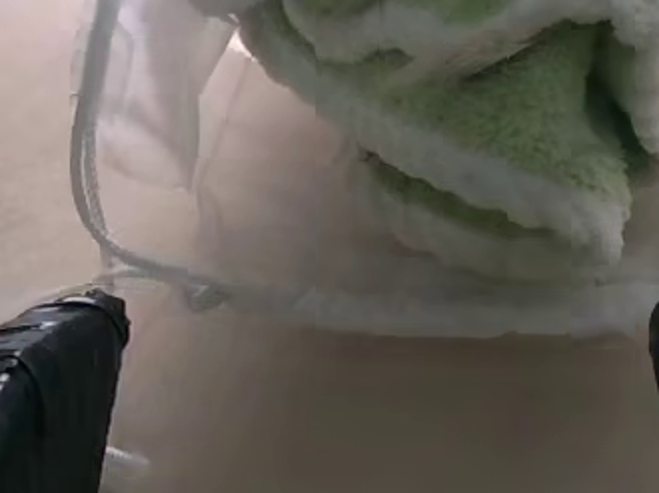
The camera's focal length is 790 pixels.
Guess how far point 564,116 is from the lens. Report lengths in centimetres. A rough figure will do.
13 cm

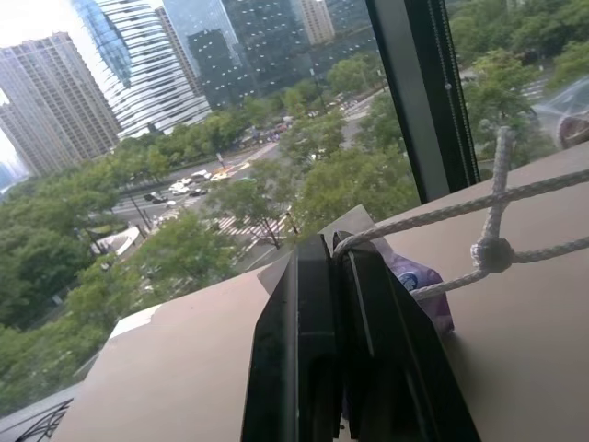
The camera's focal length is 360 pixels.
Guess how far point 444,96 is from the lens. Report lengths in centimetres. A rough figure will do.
88 cm

